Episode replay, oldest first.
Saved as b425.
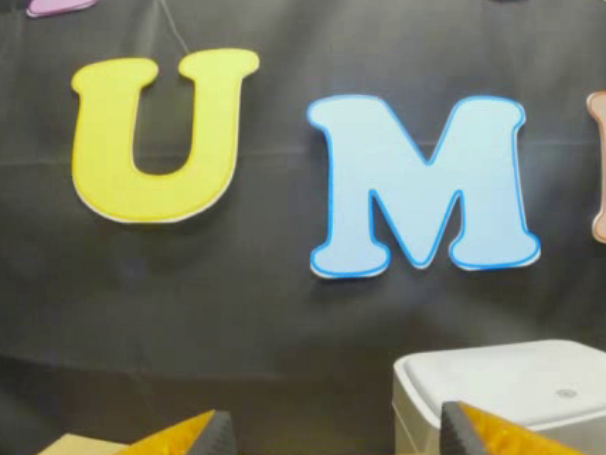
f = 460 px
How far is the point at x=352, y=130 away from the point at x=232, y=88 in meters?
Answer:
~0.21 m
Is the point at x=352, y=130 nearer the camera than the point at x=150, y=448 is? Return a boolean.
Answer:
False
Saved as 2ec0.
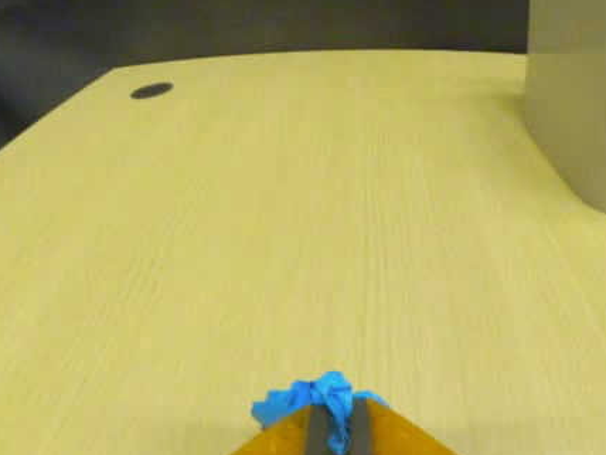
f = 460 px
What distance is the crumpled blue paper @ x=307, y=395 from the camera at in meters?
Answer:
~0.15 m
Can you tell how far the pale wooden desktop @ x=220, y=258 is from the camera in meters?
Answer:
~0.26 m
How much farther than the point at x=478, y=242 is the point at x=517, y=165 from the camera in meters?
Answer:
~0.07 m
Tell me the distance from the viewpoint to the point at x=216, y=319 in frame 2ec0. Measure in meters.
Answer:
~0.22 m
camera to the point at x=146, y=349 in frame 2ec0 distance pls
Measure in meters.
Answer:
~0.21 m
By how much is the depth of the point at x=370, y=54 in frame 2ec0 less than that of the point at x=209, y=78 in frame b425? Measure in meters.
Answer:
0.10 m
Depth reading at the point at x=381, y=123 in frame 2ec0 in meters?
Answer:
~0.39 m
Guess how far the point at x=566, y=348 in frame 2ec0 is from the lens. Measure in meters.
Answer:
~0.18 m
